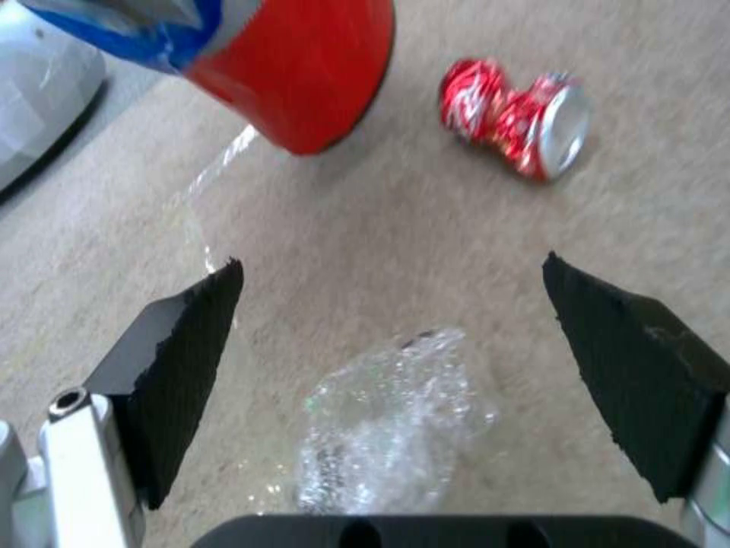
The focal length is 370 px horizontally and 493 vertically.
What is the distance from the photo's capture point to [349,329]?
0.326 metres

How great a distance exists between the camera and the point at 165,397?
3.14 inches

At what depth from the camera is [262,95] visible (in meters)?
0.332

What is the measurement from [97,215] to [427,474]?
2.228 ft

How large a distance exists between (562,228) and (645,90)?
0.133 meters

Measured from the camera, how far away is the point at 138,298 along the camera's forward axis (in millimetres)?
478

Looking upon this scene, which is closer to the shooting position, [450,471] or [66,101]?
[450,471]

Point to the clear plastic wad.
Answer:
(395, 425)

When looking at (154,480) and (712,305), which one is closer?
(154,480)

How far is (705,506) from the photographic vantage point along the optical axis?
0.072m

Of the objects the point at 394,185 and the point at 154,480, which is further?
the point at 394,185

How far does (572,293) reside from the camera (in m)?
0.109

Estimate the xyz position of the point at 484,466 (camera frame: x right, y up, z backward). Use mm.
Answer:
(75, -91, -234)

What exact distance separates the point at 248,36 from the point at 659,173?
32.4 centimetres

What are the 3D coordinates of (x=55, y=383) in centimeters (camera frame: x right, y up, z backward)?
(-38.7, -10.1, -45.9)

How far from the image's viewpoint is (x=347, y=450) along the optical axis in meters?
0.272

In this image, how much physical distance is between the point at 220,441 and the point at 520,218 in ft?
0.966

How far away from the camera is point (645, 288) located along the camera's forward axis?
24.6cm
